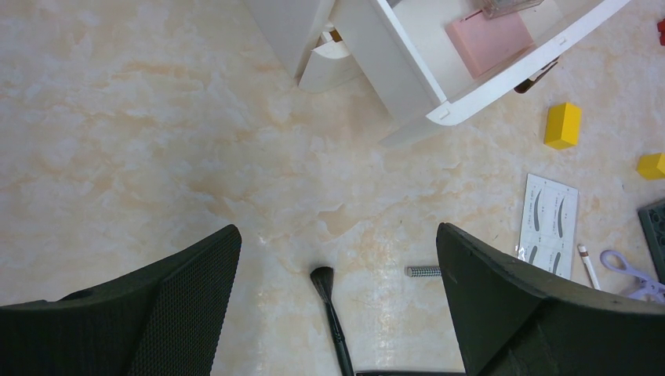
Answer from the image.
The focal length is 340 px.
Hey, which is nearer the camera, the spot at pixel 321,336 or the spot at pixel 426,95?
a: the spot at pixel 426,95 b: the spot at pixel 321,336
a
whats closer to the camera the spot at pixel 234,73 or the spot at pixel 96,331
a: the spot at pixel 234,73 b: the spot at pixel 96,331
b
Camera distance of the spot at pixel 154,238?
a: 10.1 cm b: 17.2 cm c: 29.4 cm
c
